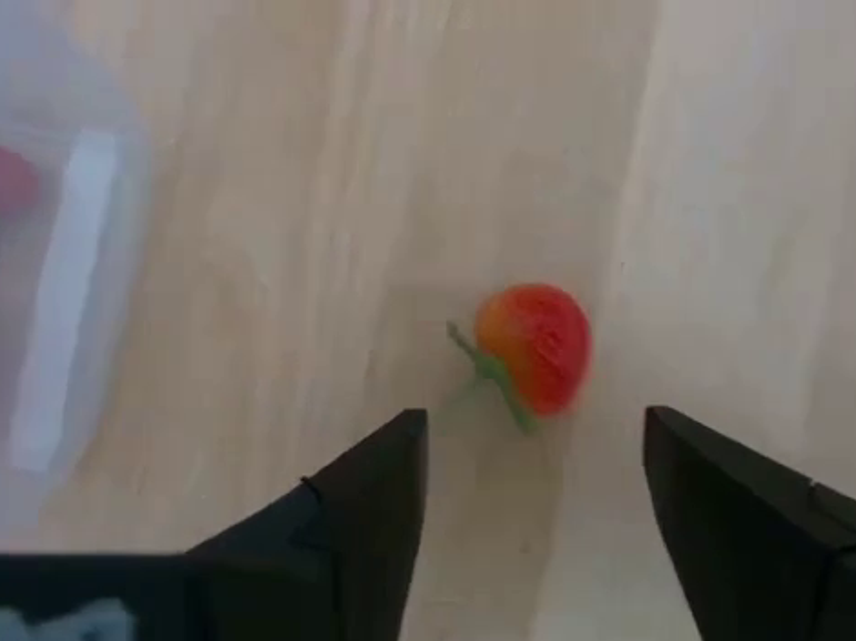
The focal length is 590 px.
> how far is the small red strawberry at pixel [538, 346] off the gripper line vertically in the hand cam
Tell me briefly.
Looks like 0.8 cm up.
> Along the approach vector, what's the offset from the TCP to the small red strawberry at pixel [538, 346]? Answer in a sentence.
I'd say 2.2 cm.
